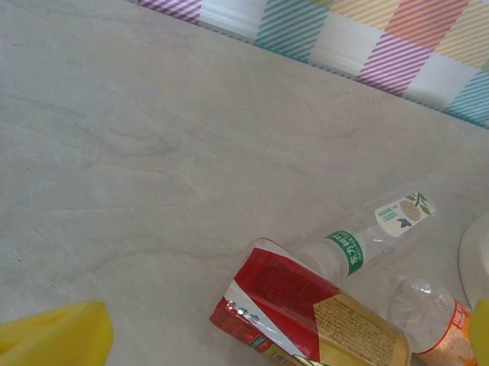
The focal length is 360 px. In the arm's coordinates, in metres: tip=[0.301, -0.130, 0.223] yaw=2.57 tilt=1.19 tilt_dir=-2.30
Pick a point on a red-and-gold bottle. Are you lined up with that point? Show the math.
Red-and-gold bottle: pixel (306, 316)
Going straight down, the gripper lands: below the image
Error right in the image ≈ 0.067 m
Error up in the image ≈ 0.057 m
Image right, in the arm's axes = (cos(yaw), sin(yaw)) = (cos(2.57), sin(2.57)) = (-0.841, 0.541)
Image up, in the arm's axes = (-sin(yaw), cos(yaw)) = (-0.541, -0.841)
Move = error right × image right + error up × image up = 0.067 × (-0.841, 0.541) + 0.057 × (-0.541, -0.841) = (-0.087, -0.012) m
Target = tip + move = (0.301, -0.130) + (-0.087, -0.012) = (0.214, -0.142) m
Distance to move = √((-0.087)² + (-0.012)²) = 0.088 m
Lined up (within 0.02 m)? 0.088 ≥ 0.02, so no
